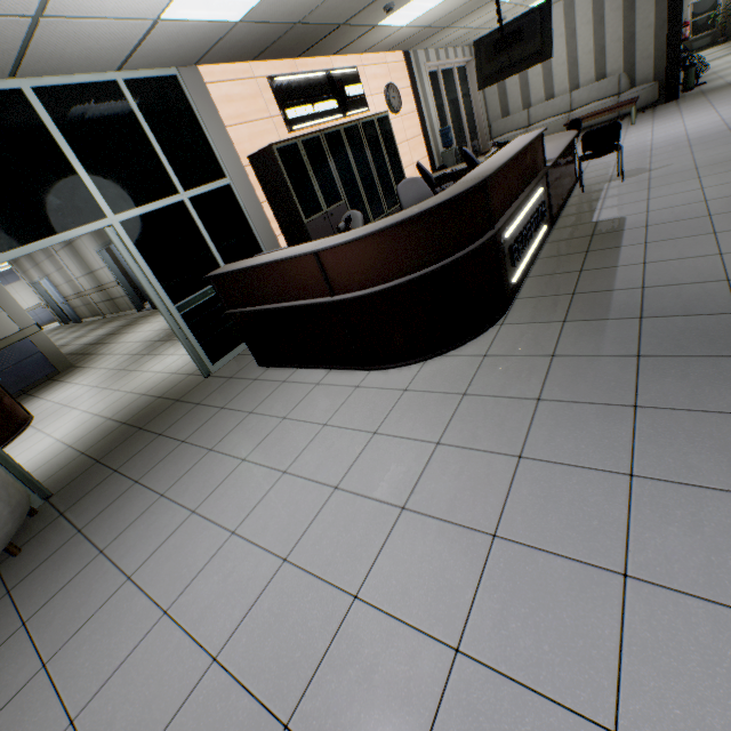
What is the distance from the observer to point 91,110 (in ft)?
12.4

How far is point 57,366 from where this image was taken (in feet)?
27.0

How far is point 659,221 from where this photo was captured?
13.0 feet

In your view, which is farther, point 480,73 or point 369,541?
point 480,73

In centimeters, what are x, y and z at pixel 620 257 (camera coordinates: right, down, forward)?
(249, -105, 356)

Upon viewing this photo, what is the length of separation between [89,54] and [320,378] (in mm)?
3666

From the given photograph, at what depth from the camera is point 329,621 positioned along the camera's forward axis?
5.41 feet

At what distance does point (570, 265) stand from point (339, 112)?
5.20 meters

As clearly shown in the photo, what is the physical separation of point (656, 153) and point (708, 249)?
4.51 metres

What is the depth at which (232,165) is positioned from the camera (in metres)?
4.97

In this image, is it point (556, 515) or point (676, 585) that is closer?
point (676, 585)

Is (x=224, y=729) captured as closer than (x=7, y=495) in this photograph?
Yes

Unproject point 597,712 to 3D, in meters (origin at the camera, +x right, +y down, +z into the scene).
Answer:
(0.72, 1.08, 1.14)

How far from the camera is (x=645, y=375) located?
2207 mm

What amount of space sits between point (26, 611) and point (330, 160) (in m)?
6.10

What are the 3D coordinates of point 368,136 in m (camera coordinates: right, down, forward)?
(0.05, -4.06, 6.48)

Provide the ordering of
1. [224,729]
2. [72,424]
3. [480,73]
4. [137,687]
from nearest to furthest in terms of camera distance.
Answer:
[224,729]
[137,687]
[72,424]
[480,73]

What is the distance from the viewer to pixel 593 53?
1031 centimetres

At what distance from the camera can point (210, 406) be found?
13.2 ft

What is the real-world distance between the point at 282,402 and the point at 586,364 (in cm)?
254

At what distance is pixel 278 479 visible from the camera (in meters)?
2.59

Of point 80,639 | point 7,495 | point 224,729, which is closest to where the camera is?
point 224,729

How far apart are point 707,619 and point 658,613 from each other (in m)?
0.13
